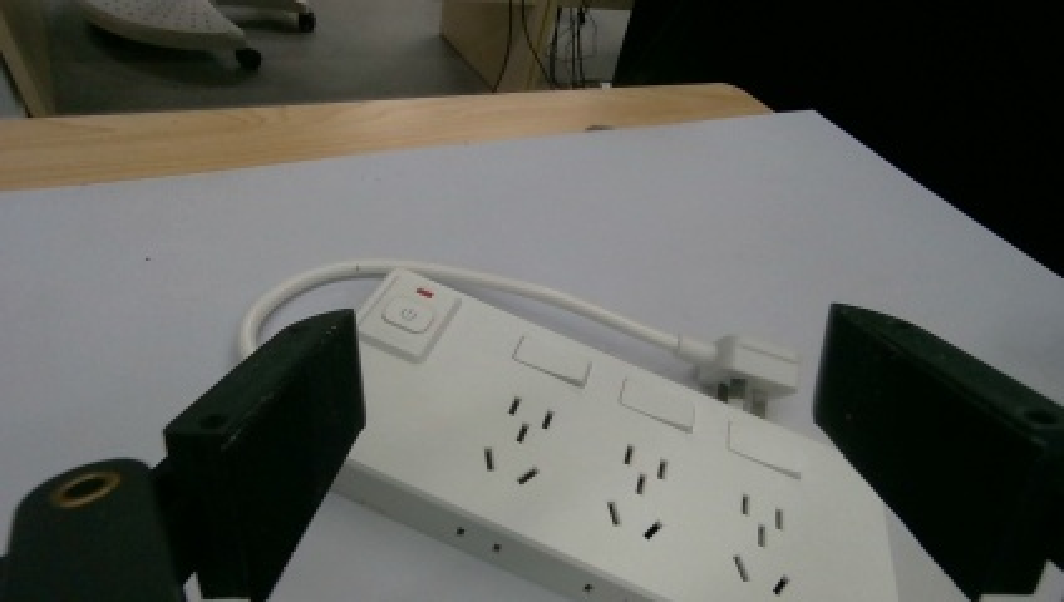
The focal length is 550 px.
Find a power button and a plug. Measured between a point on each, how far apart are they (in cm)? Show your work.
Power button: at (407, 314), depth: about 21.0 cm
Plug: at (751, 372), depth: about 22.8 cm
Gap in the image plane: about 14.2 cm
Depth gap = 22.8 - 21.0 = 1.8 cm
Distance = sqrt(gap in the image plane^2 + depth gap^2) = sqrt(14.2^2 + 1.8^2) = 14.3 cm
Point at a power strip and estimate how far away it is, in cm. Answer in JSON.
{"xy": [618, 487], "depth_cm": 18.4}
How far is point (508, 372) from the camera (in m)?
0.205
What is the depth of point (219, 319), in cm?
22.1
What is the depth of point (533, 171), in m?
0.351
